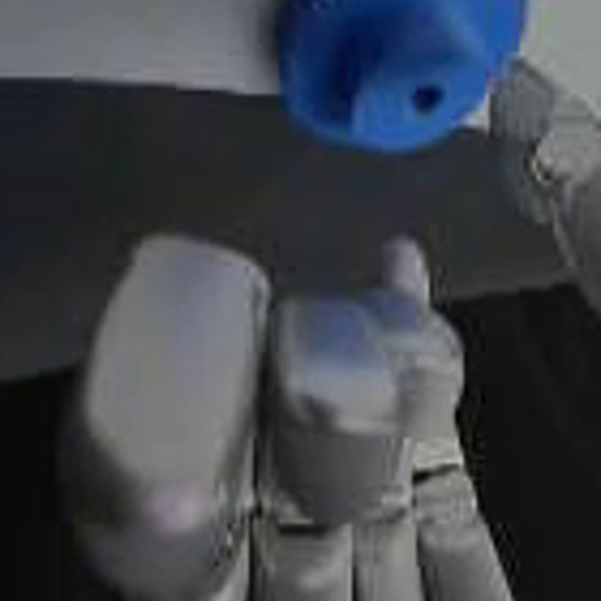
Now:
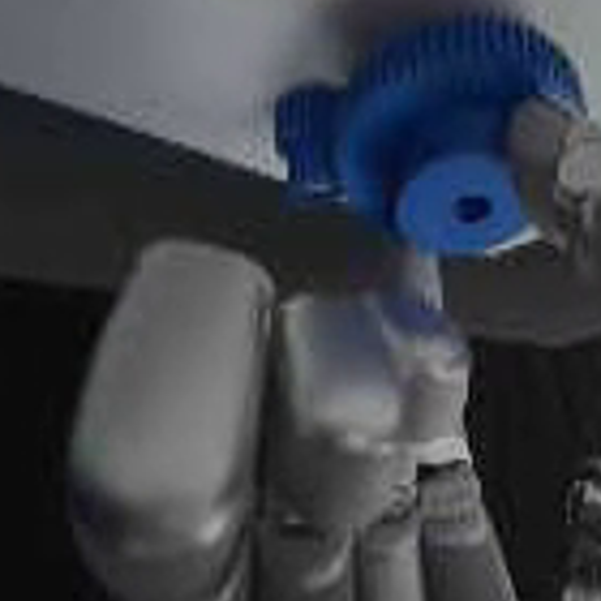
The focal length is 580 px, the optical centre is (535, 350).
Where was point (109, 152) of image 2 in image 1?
[498, 169]
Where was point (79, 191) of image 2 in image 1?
[456, 211]
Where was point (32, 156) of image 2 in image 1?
[440, 189]
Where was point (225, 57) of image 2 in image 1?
out of view
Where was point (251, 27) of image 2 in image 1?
out of view
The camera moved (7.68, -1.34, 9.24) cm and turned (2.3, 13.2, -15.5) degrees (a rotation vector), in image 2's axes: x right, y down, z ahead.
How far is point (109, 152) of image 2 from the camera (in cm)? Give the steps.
Match in image 1: (498, 169)
Lens distortion: too large to triangulate
Depth by eye ≈ 14.7 cm
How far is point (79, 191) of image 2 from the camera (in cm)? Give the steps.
Match in image 1: (456, 211)
Lens distortion: too large to triangulate
Depth by eye ≈ 16.3 cm
